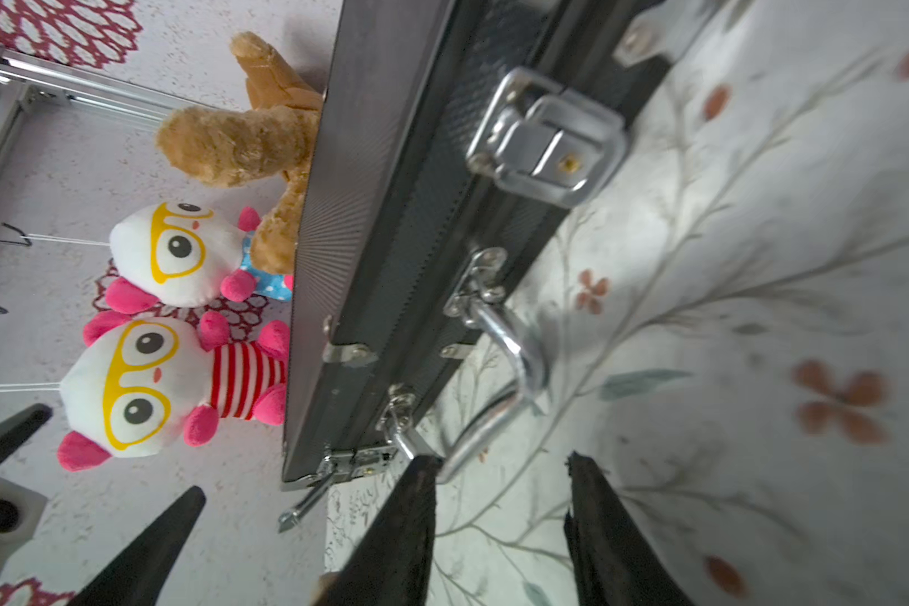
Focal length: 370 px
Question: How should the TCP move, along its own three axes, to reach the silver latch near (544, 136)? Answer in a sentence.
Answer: In the end effector's own frame, reaching the silver latch near (544, 136) takes a move of 0.010m right, 0.073m up and 0.034m forward.

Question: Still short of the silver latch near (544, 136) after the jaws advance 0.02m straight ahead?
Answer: yes

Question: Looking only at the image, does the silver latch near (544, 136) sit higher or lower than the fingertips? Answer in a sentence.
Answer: In the image, the silver latch near (544, 136) appears higher than the fingertips.

